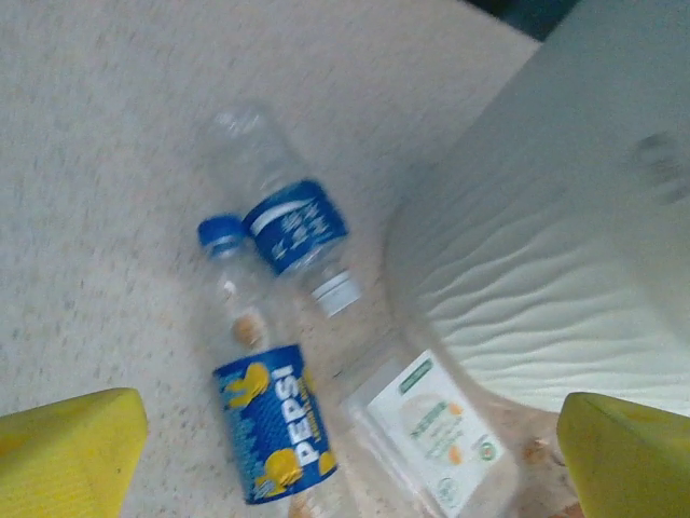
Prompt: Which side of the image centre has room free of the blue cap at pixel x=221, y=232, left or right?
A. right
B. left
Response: A

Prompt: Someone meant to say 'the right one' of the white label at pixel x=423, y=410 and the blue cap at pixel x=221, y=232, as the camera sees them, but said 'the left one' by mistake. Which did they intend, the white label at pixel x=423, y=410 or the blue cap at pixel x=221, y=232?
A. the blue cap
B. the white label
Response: B

